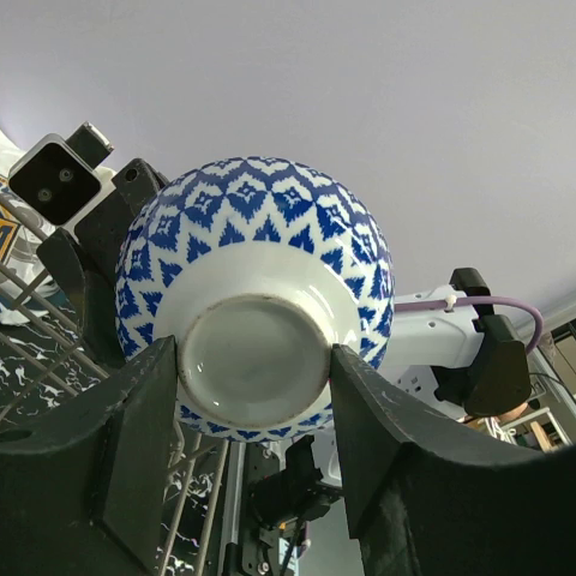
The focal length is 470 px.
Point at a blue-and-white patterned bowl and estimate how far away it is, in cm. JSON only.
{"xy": [255, 261], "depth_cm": 14.6}
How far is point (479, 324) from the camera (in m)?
0.400
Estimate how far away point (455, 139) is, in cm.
66.9
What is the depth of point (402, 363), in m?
0.420
